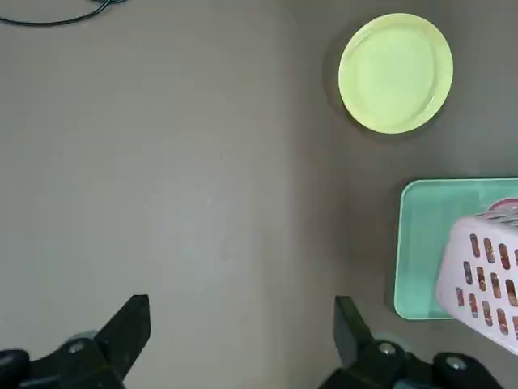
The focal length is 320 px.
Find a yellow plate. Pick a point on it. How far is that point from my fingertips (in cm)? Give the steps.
Where the fingertips would meet: pixel (243, 300), depth ≈ 15.6 cm
Yellow plate: pixel (396, 64), depth ≈ 51.6 cm
Forward = object depth - fingertip depth = 51.6 - 15.6 = 36.0 cm
Right of the fingertips ≈ 23.4 cm
Down from the fingertips ≈ -27.3 cm
Distance = sqrt(forward^2 + right^2 + down^2) = sqrt(36.0^2 + 23.4^2 + (-27.3)^2) = 50.9 cm
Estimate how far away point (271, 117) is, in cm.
53.7
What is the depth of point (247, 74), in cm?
52.6
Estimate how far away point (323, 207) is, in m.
0.56
